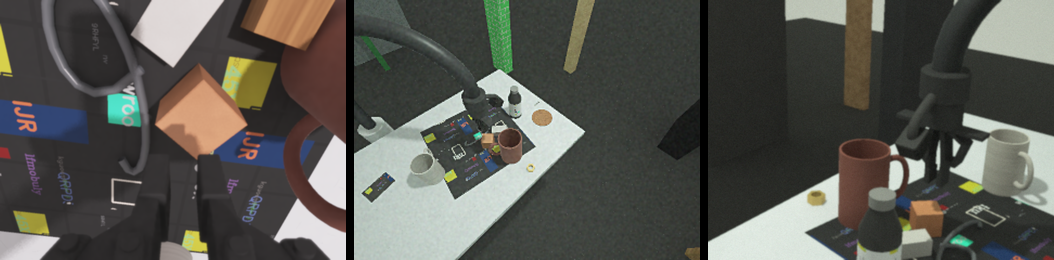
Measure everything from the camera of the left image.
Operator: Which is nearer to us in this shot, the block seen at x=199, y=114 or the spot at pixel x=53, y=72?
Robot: block seen at x=199, y=114
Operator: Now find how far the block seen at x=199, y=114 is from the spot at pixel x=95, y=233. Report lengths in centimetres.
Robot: 20.4
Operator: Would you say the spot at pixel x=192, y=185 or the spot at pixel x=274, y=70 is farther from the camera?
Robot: spot at pixel x=192, y=185
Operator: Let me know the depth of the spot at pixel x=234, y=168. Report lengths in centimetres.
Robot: 19.8
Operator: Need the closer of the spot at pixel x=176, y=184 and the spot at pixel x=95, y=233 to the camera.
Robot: spot at pixel x=176, y=184
